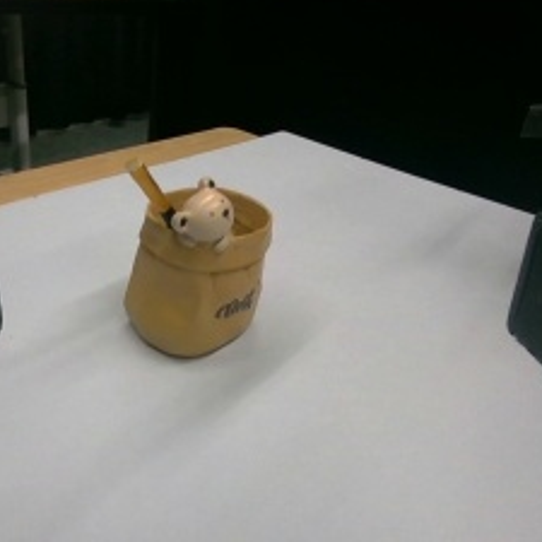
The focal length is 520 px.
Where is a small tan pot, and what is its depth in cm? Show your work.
Position in the image: (198, 280)
Edge pixels: (136, 255), (261, 280)
Size in pixels = √((261 − 136)² + (280 − 255)²) = 127 px
True size ≈ 7.4 cm
Distance from the camera = focal length × true size ÷ size in pixels = 520 × 7.4 ÷ 127 = 30.3 cm
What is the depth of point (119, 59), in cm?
235.8
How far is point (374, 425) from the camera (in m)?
0.280
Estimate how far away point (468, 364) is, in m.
0.335
